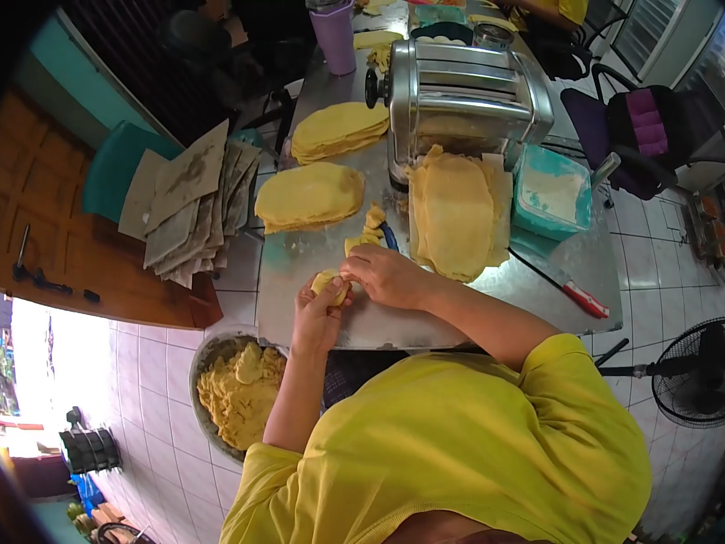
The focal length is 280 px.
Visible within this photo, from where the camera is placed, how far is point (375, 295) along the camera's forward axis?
1.154 ft

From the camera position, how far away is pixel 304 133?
505mm

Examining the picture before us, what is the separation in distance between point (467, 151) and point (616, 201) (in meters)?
1.327

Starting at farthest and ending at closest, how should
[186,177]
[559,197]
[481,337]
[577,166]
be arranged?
[186,177], [559,197], [577,166], [481,337]

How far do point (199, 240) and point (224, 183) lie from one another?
18.5 cm

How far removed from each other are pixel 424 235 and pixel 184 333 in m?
1.417

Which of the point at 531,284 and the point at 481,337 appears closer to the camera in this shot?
the point at 481,337

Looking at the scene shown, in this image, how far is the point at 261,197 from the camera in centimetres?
48.2

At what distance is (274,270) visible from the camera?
1.611 ft

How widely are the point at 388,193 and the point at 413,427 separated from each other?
398 mm

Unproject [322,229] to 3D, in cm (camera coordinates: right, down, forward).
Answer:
(-7.3, -7.6, 49.8)

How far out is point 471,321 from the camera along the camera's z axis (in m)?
0.331

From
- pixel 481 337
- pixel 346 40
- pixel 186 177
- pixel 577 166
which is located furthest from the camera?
pixel 186 177

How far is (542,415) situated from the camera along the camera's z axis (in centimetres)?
19.3

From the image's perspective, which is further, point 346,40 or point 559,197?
point 346,40

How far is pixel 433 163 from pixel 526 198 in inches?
8.03

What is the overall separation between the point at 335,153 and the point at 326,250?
20.8cm

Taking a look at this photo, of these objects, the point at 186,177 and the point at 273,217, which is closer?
the point at 273,217

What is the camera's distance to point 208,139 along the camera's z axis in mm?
731

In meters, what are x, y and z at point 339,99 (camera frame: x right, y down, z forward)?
(-0.070, -0.440, 0.614)

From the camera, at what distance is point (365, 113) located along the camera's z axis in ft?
1.572

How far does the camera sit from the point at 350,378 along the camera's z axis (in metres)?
0.503

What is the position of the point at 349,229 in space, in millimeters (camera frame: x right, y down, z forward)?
(-24, -74, 486)
